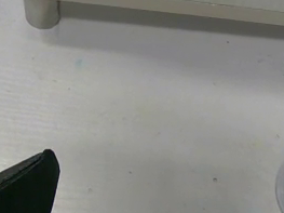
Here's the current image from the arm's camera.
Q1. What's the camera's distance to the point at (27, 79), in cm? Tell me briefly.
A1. Around 30.6 centimetres.

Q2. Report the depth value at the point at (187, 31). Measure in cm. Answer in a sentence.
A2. It's 34.2 centimetres away.

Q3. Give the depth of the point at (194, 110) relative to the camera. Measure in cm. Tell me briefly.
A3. Maybe 31.9 centimetres.

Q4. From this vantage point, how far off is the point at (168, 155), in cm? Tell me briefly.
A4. Roughly 30.4 centimetres.

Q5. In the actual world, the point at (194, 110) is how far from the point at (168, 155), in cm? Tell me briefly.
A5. Just about 4.1 centimetres.

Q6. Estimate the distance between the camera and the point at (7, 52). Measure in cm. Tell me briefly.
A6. Maybe 31.1 centimetres.

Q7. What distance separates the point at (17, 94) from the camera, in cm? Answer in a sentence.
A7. It's about 30.1 centimetres away.

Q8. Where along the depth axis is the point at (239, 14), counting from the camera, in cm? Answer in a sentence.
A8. The depth is 28.7 centimetres.

